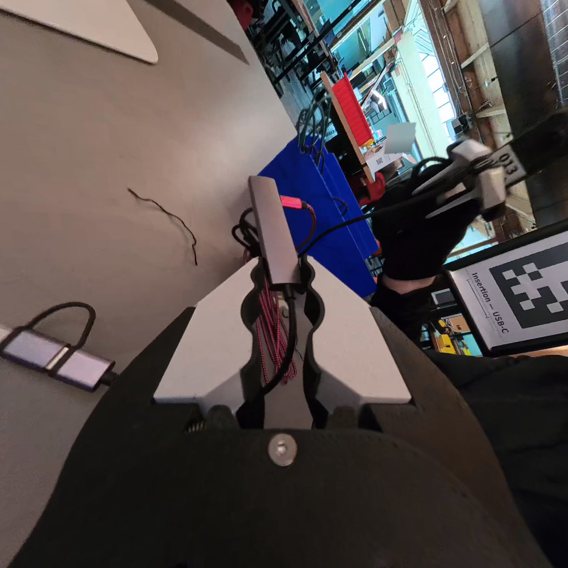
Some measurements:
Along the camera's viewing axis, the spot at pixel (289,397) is one foot out.
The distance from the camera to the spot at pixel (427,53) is sixteen feet.
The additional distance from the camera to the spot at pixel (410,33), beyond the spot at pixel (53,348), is sixteen feet.
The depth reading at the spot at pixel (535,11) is nine feet.
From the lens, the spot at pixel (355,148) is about five feet away.
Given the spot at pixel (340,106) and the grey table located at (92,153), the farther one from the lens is the spot at pixel (340,106).
